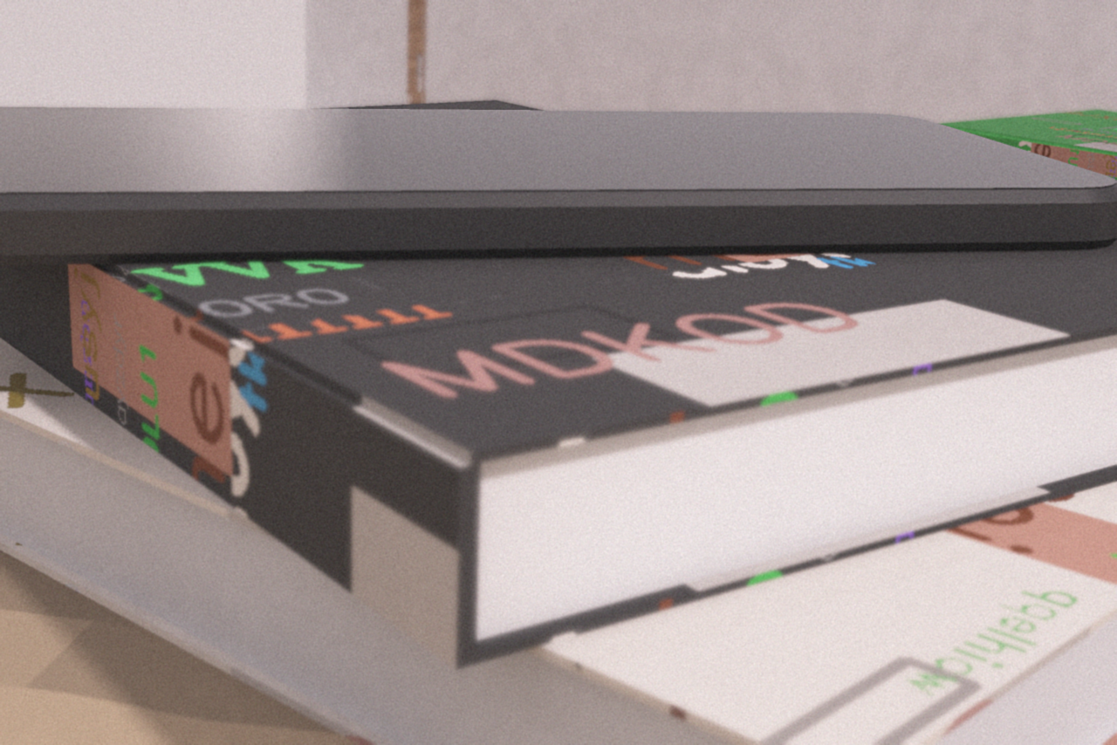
Camera distance of the spot at <546, 55>, in centimetres? Digits only.
Answer:
466.6
What's the distance to the spot at <442, 708> from the camera position, in centimetres? Digits only.
Answer:
14.9
At what distance from the camera does the spot at <554, 454> appear, in centimetres? Digits only.
Answer:
13.4
distance camera the spot at <846, 366>
(Unit: centimetres) Digits only.
Answer:
15.4
